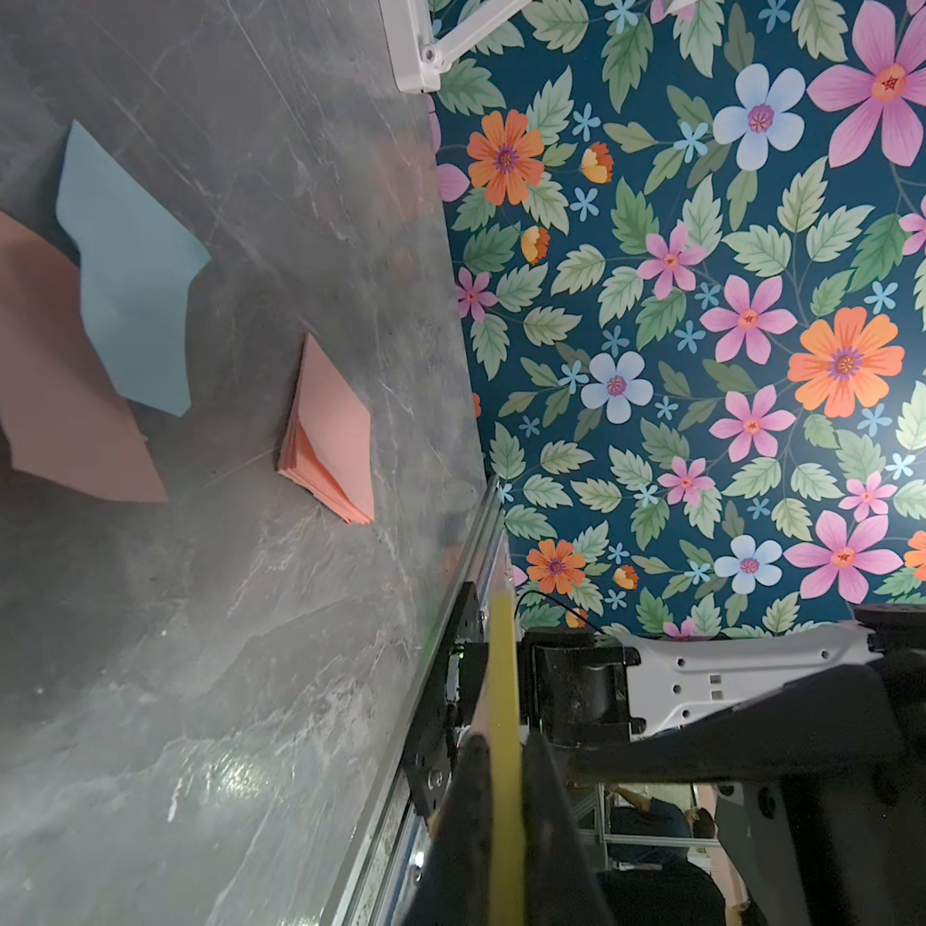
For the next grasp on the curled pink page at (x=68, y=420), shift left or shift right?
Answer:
That's left.
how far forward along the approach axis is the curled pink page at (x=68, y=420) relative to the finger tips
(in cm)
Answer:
7.5 cm more.
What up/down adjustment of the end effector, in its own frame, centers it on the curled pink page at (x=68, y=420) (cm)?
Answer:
3.2 cm up in the wrist view.
